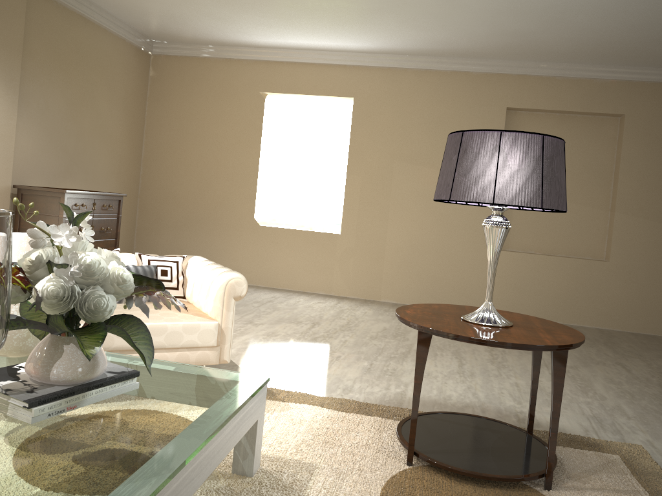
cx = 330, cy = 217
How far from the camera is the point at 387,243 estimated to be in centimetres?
553

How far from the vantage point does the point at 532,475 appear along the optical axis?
1887mm

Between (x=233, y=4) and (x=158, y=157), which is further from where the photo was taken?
(x=158, y=157)

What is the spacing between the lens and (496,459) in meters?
1.99

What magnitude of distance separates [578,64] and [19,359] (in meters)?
6.92

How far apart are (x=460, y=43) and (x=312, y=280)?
2.59 metres

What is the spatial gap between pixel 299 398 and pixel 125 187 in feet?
12.7

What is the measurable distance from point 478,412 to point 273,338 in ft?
4.84

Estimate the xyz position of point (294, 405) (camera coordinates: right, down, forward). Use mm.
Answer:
(-155, 801, 2431)

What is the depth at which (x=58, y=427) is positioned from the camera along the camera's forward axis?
22.0 ft

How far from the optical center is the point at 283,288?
18.7ft

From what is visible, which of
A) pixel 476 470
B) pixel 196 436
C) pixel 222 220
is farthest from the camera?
pixel 196 436

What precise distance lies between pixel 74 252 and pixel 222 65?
4697mm

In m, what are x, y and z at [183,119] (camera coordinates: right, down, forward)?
(-1.52, -1.00, 5.89)

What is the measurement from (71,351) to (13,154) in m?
3.17

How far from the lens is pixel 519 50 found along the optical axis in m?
4.94

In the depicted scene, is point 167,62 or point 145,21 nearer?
point 145,21

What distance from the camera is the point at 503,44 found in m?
4.82

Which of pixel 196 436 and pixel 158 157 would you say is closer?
pixel 158 157

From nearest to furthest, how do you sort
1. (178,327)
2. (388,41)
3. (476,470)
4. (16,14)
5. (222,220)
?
(476,470), (178,327), (16,14), (388,41), (222,220)

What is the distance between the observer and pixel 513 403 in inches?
110

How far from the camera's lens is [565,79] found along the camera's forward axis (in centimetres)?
523

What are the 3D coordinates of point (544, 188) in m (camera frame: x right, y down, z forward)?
(0.71, -0.10, 1.91)
